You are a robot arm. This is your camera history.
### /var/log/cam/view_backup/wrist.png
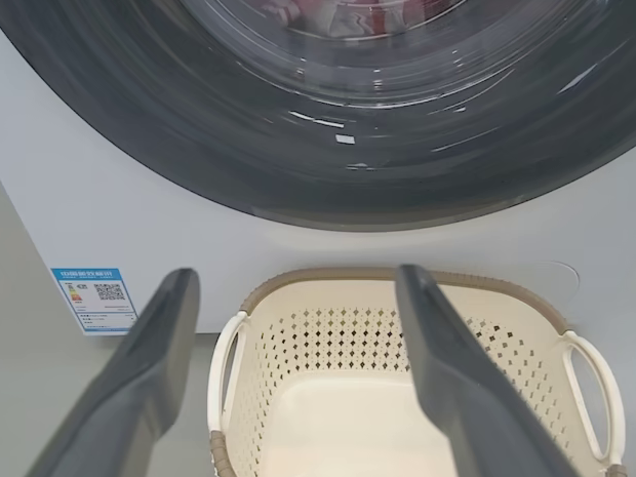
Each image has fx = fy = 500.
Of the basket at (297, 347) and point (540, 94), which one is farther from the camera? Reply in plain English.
My answer is the basket at (297, 347).
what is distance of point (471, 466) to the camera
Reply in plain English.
The camera is 70 millimetres from point (471, 466).
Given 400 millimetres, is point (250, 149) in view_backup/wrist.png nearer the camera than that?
Yes.
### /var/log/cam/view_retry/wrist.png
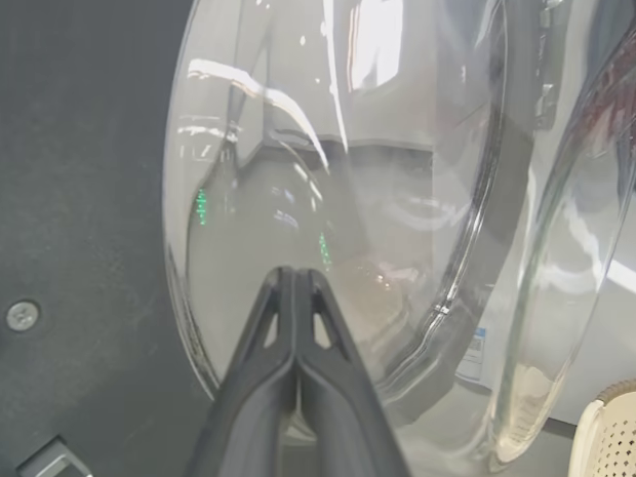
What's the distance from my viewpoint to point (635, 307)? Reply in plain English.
Roughly 483 millimetres.
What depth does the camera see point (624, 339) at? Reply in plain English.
The camera is 508 millimetres from point (624, 339).
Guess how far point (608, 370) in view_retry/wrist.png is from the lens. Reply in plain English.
Approximately 536 millimetres.
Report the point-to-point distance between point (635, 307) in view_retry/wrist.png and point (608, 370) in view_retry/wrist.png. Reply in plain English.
Approximately 88 millimetres.
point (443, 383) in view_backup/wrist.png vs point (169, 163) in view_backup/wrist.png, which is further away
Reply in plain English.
That's point (169, 163) in view_backup/wrist.png.
